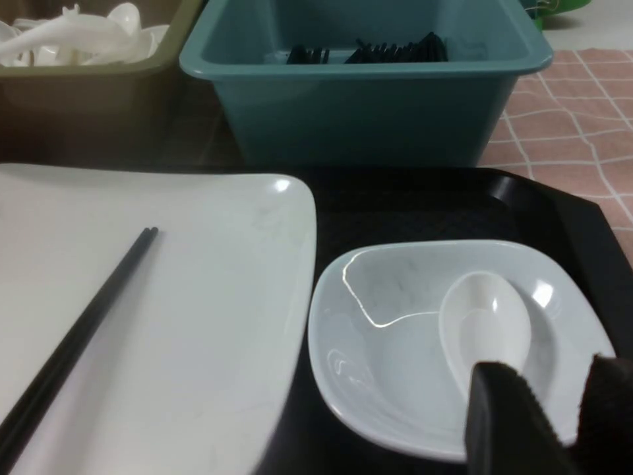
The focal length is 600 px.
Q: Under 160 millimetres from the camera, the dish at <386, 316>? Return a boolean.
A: false
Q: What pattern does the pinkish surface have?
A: It has a grid of pale lines.
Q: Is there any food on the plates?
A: No, there's no food.
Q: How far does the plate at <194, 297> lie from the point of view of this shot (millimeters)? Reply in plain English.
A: The depth is 331 millimetres.
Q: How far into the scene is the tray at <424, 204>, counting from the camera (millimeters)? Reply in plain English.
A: Roughly 398 millimetres.
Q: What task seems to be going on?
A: Sorting or setting out tableware
